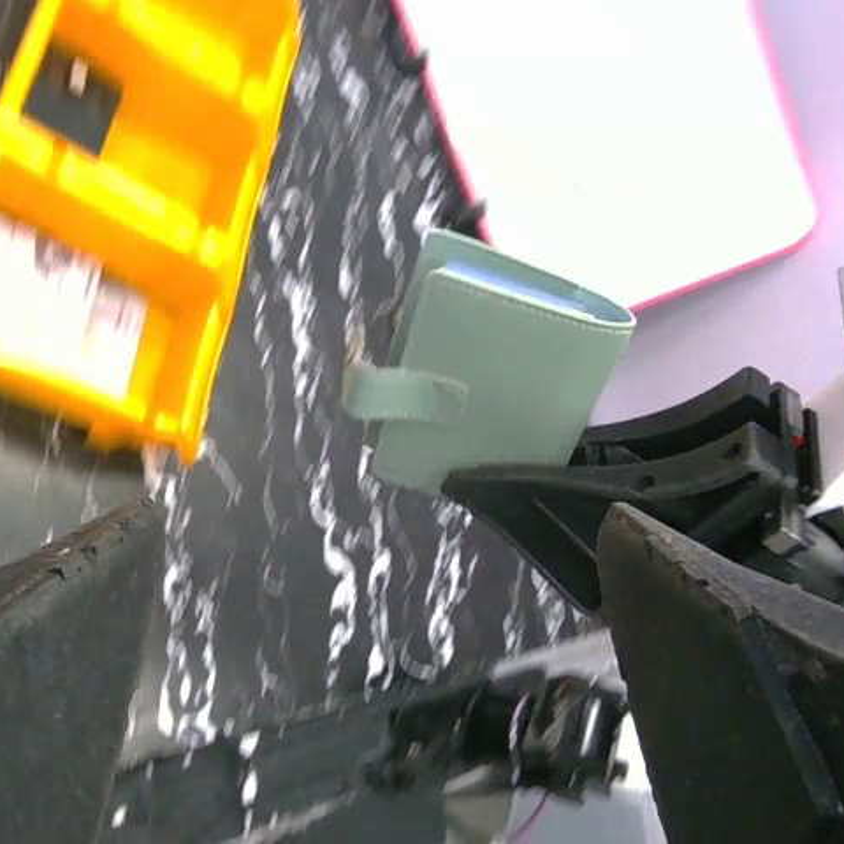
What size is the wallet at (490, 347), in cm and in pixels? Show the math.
True size: about 9.8 cm
Edges: (420, 489), (531, 267)
Size in the image = sqrt((531 - 420)^2 + (489 - 267)^2) = 248 px
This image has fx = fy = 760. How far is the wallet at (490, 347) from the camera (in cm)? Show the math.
Distance = focal length * true size / size in the image = 760 * 9.8 / 248 = 30.0 cm
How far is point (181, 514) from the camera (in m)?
0.505
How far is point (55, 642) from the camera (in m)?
0.102
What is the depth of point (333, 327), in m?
0.624
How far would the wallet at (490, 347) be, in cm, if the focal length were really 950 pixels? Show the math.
Distance = focal length * true size / size in the image = 950 * 9.8 / 248 = 37.5 cm
